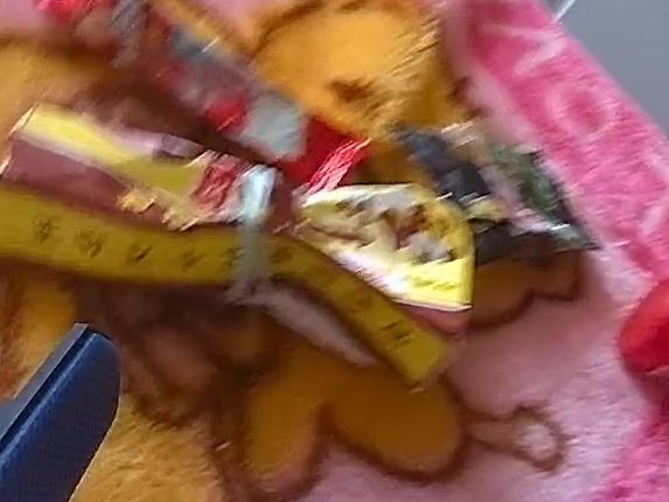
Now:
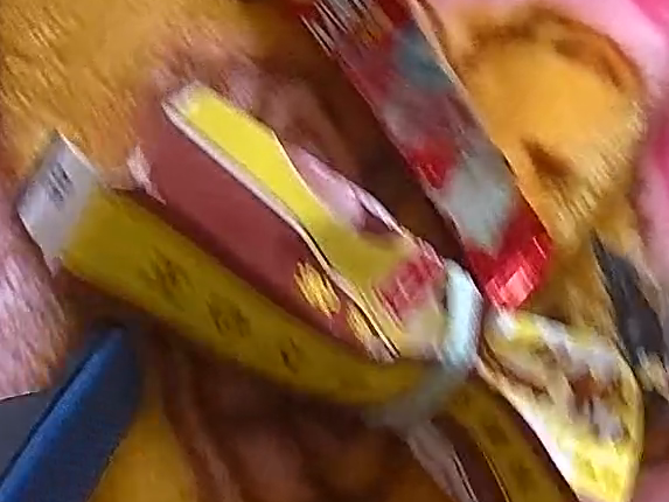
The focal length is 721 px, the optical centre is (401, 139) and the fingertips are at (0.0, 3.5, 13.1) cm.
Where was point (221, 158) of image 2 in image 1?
[47, 145]
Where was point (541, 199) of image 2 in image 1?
[348, 115]
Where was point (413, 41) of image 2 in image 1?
[178, 38]
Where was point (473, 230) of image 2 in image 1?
[273, 145]
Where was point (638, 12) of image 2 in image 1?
out of view
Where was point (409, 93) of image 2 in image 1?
[194, 74]
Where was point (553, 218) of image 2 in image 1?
[363, 125]
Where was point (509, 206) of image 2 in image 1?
[301, 121]
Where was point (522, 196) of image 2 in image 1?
[317, 114]
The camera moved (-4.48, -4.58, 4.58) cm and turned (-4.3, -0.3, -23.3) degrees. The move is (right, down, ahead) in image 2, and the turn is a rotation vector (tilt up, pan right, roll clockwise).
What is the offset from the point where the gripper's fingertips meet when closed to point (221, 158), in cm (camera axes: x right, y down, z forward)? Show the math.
Match in image 1: (47, 145)
Lens distortion: too large to triangulate
Estimated depth ≈ 10.8 cm
Right of the camera = (x − centre x) × depth / focal length = (221 − 401) × 10.8 / 721 = -2.7 cm
Down from the camera = (y − centre y) × depth / focal length = (158 − 139) × 10.8 / 721 = 0.3 cm
From the fingertips = (right, down, depth) − fingertips = (-2.7, 0.3, 10.8) − (0.0, 3.5, 13.1) = (-2.7, -3.2, -2.3) cm
Would closing now pinch that exact spot? no
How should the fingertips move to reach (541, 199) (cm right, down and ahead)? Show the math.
Match in image 1: (348, 115)
Lens distortion: small
Corrected for the turn = (348, 115) rotated by (4.3, 0.3, 23.3) degrees = (376, 44)
Shift in x = 376 − 541 = -165 px
Pixels from centre = 376 − 401 = -25 px
Depth = (focal length × move right − pixels from centre × move ahead) / shift = (721 × (-4.48) − (-25) × 4.58) / (-165) = (-3230.08 − (-114.5)) / (-165) = -3115.58 / (-165) = 18.9 cm
Right of the camera = (x − centre x) × depth / focal length = (541 − 401) × 18.9 / 721 = 3.7 cm
Down from the camera = (y − centre y) × depth / focal length = (199 − 139) × 18.9 / 721 = 1.6 cm
From the fingertips = (right, down, depth) − fingertips = (3.7, 1.6, 18.9) − (0.0, 3.5, 13.1) = (3.7, -1.9, 5.8) cm
Would closing now pinch that exact spot? no
